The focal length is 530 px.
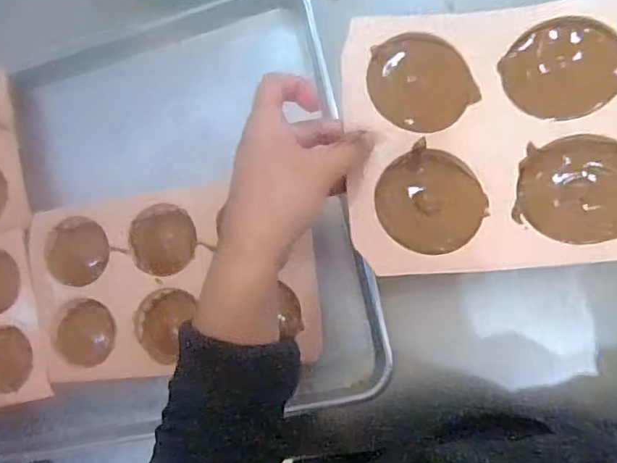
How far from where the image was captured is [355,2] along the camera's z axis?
21.13 inches

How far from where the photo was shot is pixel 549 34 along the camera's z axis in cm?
38.5

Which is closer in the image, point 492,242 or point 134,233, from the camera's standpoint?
point 492,242

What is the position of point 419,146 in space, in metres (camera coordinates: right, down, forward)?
(0.069, -0.053, 0.363)

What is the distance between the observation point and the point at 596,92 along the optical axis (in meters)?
0.367

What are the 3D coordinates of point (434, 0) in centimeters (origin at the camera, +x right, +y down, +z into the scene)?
(11.1, -21.1, 53.9)

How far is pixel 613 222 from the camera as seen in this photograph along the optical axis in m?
0.352

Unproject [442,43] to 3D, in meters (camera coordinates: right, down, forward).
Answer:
(0.086, -0.123, 0.385)

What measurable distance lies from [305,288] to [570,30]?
26.0 cm

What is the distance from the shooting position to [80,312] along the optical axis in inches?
18.80

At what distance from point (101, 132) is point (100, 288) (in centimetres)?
16.0

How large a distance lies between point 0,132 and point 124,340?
249 millimetres

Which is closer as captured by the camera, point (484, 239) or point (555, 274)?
point (484, 239)

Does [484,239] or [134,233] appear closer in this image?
[484,239]

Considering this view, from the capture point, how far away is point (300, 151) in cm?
31.7

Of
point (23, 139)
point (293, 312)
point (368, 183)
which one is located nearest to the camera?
point (368, 183)

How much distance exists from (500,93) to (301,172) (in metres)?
0.154

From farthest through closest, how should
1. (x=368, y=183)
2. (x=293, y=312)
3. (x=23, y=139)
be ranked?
1. (x=23, y=139)
2. (x=293, y=312)
3. (x=368, y=183)

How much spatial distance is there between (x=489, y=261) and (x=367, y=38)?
0.542ft

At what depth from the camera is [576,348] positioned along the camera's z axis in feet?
1.515

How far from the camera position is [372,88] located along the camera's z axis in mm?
364

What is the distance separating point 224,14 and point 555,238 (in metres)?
0.388

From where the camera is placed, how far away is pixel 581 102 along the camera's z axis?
36.8 cm
